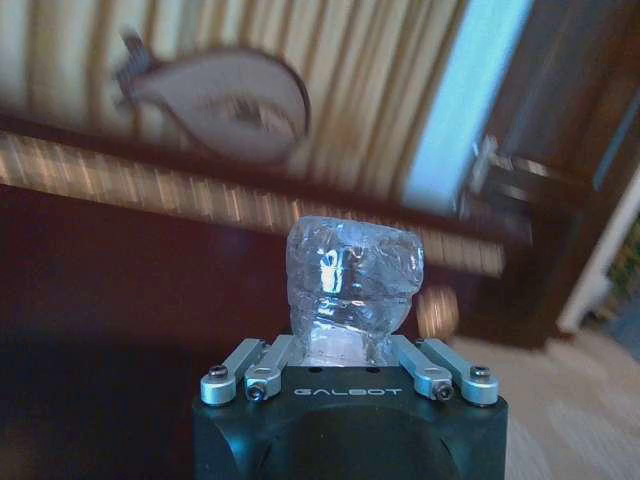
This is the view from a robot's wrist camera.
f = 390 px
I need to know: is the spot at x=380, y=73 over 1 metre from the camera? Reply YES or NO.
Answer: YES.
how far away is the spot at x=374, y=98 from the camera in this shot
Answer in meters. Tell me briefly.
Answer: About 2.09 metres from the camera.
Quick one: depth of the spot at x=514, y=115? Answer in meters. Tell me briefly.
Answer: About 1.62 metres.
Is the spot at x=604, y=81 nearer than 1 metre to the camera or not? Reply YES or NO.
Answer: NO.
